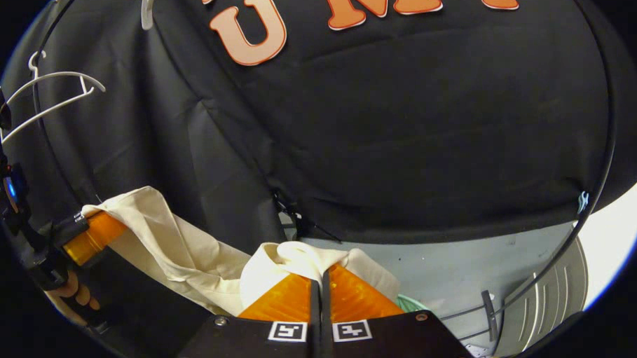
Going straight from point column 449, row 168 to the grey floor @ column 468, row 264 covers 57.6 cm.
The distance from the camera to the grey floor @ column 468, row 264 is 84.1 cm.
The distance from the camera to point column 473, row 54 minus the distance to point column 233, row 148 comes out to -46.3 cm.
